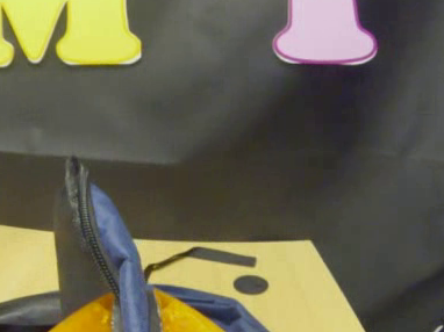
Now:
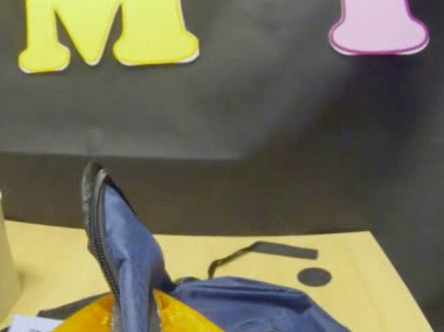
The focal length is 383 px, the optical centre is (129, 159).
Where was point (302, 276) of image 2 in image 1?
[238, 284]
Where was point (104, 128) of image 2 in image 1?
[41, 127]
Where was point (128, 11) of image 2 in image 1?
[73, 9]
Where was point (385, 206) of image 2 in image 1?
[326, 215]
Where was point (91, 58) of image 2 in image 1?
[34, 56]
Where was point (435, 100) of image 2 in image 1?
[381, 112]
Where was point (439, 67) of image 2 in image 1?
[388, 79]
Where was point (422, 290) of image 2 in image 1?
[362, 302]
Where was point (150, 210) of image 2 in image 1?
hidden
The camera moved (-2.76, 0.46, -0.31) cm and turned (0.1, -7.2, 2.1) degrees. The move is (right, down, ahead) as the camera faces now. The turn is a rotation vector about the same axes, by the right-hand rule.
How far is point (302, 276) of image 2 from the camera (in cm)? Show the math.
Match in image 1: (238, 284)
Lens distortion: too large to triangulate
Estimated depth ≈ 54.0 cm
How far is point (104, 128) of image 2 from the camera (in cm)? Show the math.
Match in image 1: (41, 127)
Lens distortion: too large to triangulate
Estimated depth ≈ 69.1 cm
